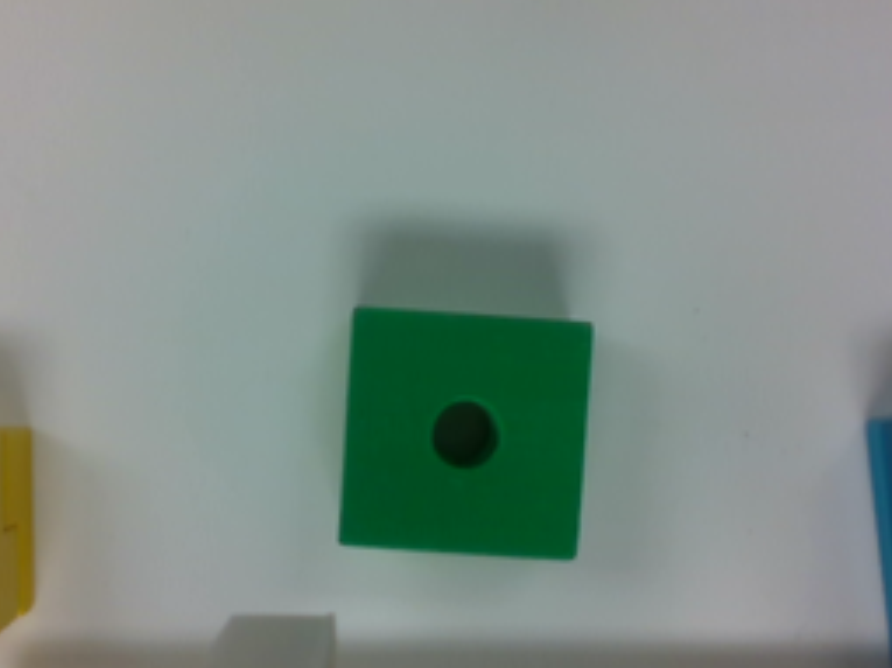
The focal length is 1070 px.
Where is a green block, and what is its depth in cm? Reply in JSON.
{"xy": [466, 403], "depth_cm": 27.8}
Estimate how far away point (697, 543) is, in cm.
29.6
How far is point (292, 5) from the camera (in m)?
0.29
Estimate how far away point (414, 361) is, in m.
0.27
